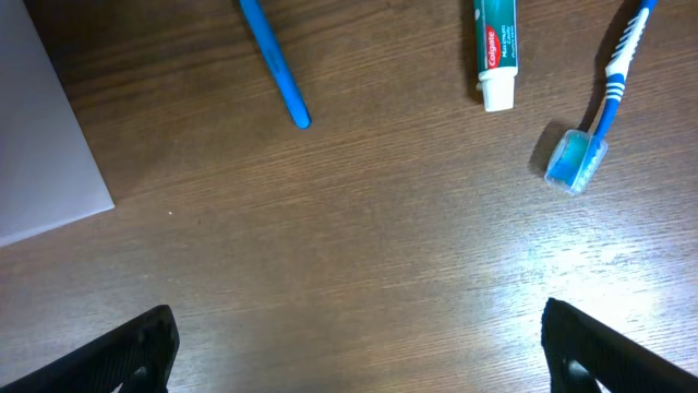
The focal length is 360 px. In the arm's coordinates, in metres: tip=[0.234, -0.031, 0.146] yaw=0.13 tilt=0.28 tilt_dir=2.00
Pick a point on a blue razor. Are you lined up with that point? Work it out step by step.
Blue razor: pixel (287, 87)
Where the gripper would land: (366, 210)
Error right in the picture ~ -0.052 m
Error up in the picture ~ 0.081 m
Picture right, in the arm's axes = (cos(yaw), sin(yaw)) = (cos(0.13), sin(0.13)) = (0.992, 0.130)
Picture up, in the arm's axes = (-sin(yaw), cos(yaw)) = (-0.130, 0.992)
Move = error right * picture right + error up * picture up = -0.052 * (0.992, 0.130) + 0.081 * (-0.130, 0.992) = (-0.062, 0.074) m
Goal = tip + move = (0.234, -0.031) + (-0.062, 0.074) = (0.172, 0.043) m
Distance to move = sqrt((-0.062)**2 + 0.074**2) = 0.097 m
Lined up (within 0.02 m)? 0.097 >= 0.02, so no
